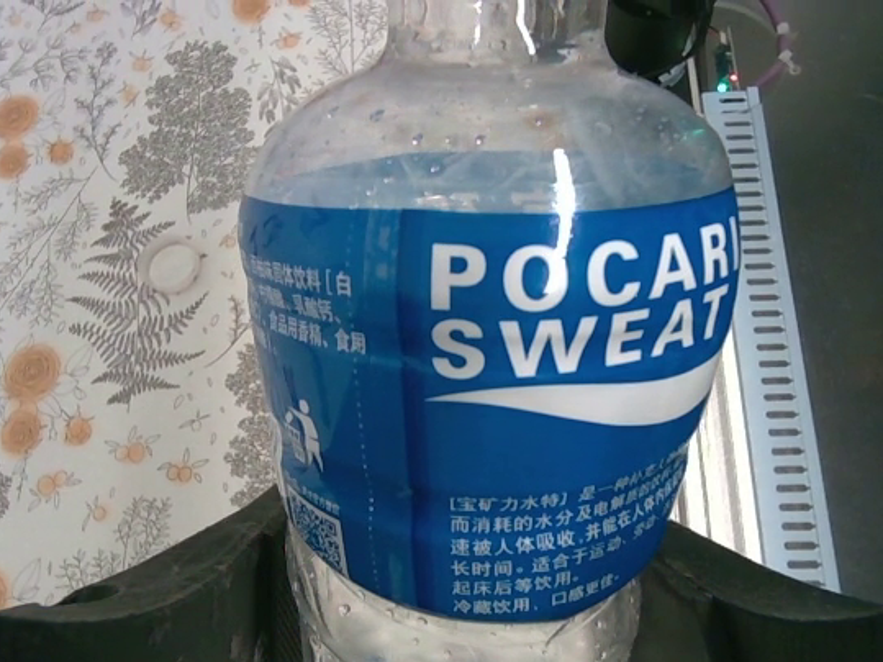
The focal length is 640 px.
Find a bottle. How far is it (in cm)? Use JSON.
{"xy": [487, 230], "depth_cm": 6.0}
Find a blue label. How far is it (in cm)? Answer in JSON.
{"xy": [487, 380], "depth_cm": 6.3}
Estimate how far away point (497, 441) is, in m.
0.066
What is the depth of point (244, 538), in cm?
9.7
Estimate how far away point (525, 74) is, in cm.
7.2
